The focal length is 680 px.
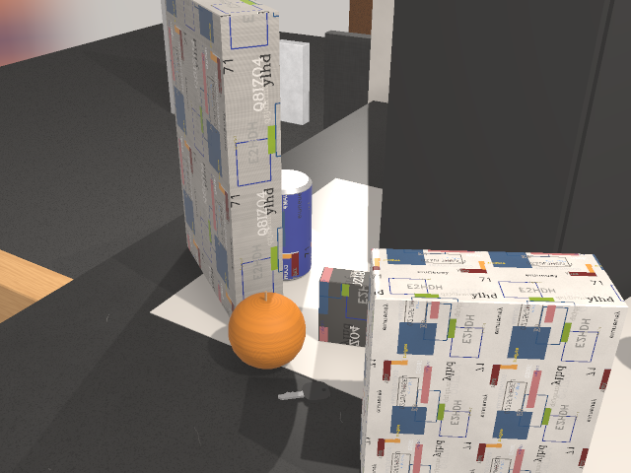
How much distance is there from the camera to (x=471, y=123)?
0.669m

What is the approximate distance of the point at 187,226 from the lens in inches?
34.06

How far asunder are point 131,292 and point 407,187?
346 mm

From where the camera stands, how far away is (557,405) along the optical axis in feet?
1.575

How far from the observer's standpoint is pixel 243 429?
606mm

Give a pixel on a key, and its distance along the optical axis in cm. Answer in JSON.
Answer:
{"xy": [310, 392], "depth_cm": 64.5}

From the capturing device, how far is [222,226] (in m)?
0.703

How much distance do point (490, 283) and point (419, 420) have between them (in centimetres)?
11.4

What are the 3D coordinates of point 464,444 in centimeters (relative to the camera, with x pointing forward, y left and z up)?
(50.1, -10.9, -15.2)

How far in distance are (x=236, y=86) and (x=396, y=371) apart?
0.964 ft

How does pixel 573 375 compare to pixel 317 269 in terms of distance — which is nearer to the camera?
pixel 573 375

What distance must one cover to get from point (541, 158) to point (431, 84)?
0.460 feet

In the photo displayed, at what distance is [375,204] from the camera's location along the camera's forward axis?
101.1cm

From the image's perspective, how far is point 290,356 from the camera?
0.655 metres

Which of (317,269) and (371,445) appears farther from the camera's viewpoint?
(317,269)

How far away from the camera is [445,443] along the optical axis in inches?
19.76

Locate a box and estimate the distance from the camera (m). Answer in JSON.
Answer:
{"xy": [485, 361], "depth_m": 0.464}

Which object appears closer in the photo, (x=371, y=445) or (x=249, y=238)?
(x=371, y=445)

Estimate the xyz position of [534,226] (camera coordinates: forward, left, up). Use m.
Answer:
(0.648, -0.206, 0.010)
